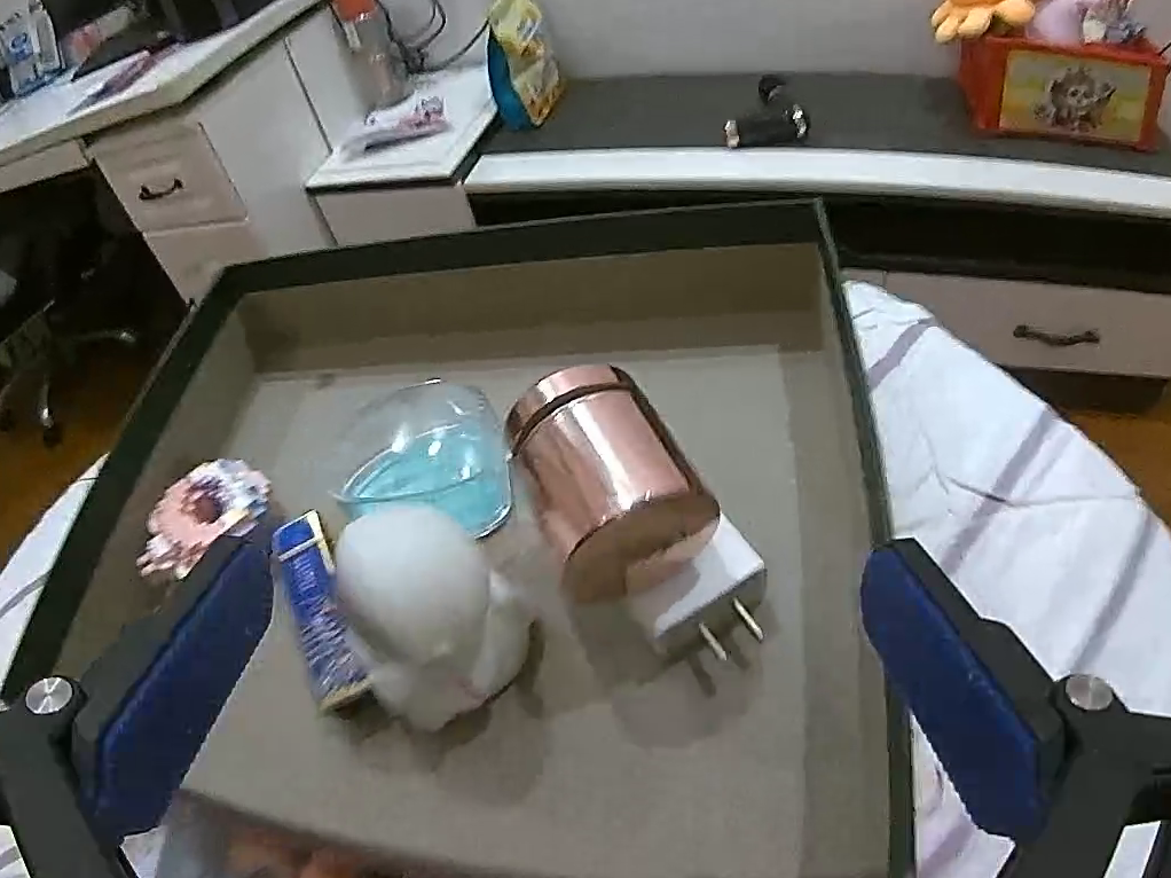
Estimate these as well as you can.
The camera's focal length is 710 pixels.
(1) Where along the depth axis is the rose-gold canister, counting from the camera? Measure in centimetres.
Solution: approx. 16.9 centimetres
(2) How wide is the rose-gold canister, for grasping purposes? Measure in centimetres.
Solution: approx. 4.1 centimetres
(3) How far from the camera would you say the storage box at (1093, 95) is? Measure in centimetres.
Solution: approx. 78.2 centimetres
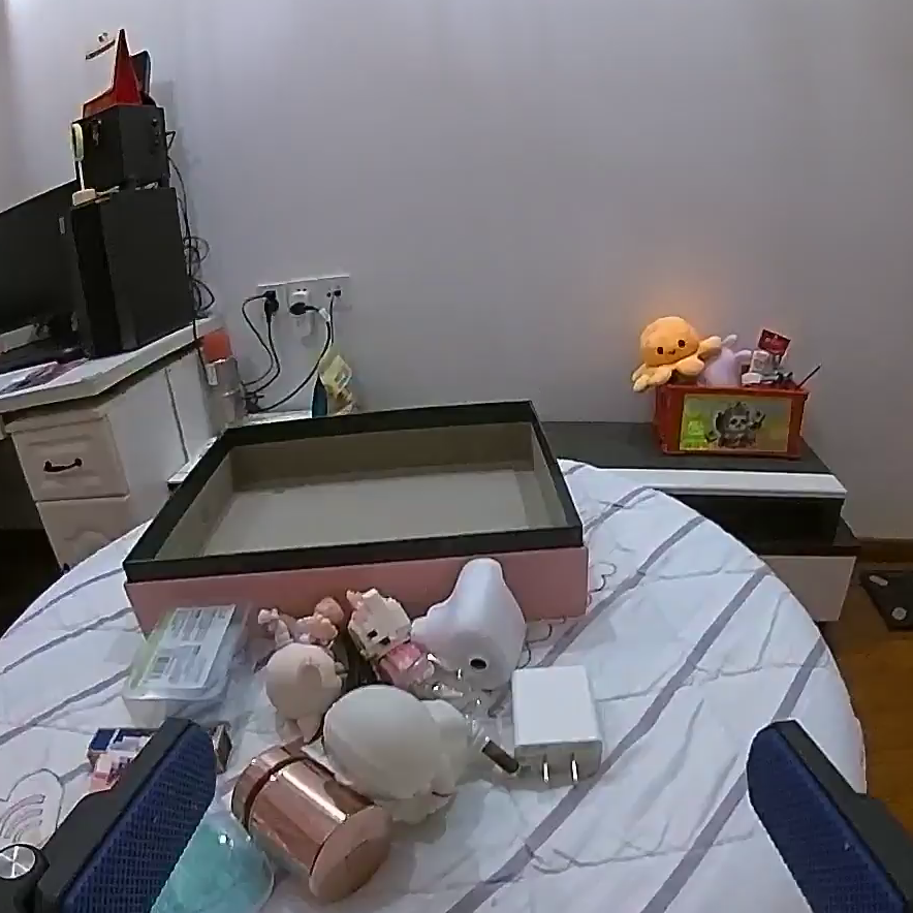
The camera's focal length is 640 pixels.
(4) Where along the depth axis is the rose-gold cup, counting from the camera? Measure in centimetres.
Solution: approx. 21.5 centimetres
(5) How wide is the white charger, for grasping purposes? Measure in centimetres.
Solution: approx. 3.8 centimetres
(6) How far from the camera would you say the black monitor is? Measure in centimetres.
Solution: approx. 126.6 centimetres
